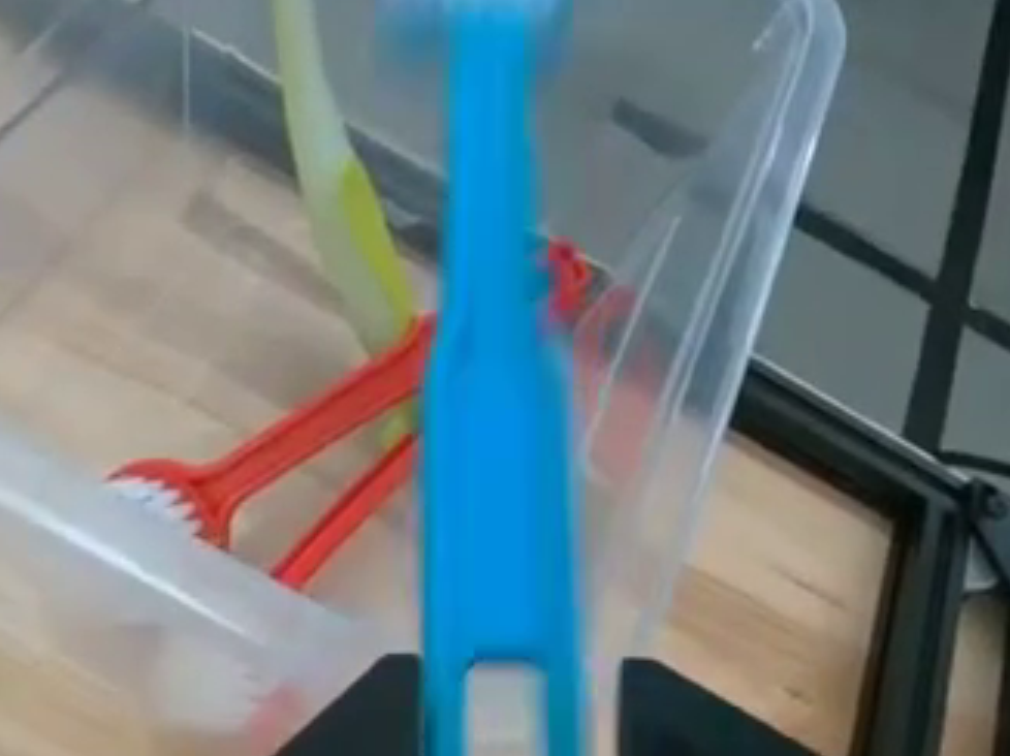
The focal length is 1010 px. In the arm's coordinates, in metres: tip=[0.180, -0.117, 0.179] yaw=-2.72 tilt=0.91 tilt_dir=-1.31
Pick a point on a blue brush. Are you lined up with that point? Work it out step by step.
Blue brush: pixel (494, 429)
Where the gripper would land, going straight down: (523, 694)
Error right in the image ≈ -0.006 m
Error up in the image ≈ 0.027 m
Image right, in the arm's axes = (cos(yaw), sin(yaw)) = (cos(-2.72), sin(-2.72)) = (-0.912, -0.409)
Image up, in the arm's axes = (-sin(yaw), cos(yaw)) = (0.409, -0.912)
Move = error right × image right + error up × image up = -0.006 × (-0.912, -0.409) + 0.027 × (0.409, -0.912) = (0.017, -0.022) m
Target = tip + move = (0.180, -0.117) + (0.017, -0.022) = (0.197, -0.139) m
Distance to move = √(0.017² + (-0.022)²) = 0.028 m
Lined up (within 0.02 m)? 0.028 ≥ 0.02, so no
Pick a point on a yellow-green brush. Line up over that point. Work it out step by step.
Yellow-green brush: pixel (333, 196)
Where the gripper would land, going straight down: (523, 694)
Error right in the image ≈ -0.018 m
Error up in the image ≈ 0.185 m
Image right, in the arm's axes = (cos(yaw), sin(yaw)) = (cos(-2.72), sin(-2.72)) = (-0.912, -0.409)
Image up, in the arm's axes = (-sin(yaw), cos(yaw)) = (0.409, -0.912)
Move = error right × image right + error up × image up = -0.018 × (-0.912, -0.409) + 0.185 × (0.409, -0.912) = (0.092, -0.161) m
Target = tip + move = (0.180, -0.117) + (0.092, -0.161) = (0.272, -0.278) m
Distance to move = √(0.092² + (-0.161)²) = 0.185 m
Lined up to begin with (within 0.02 m)? 0.185 ≥ 0.02, so no
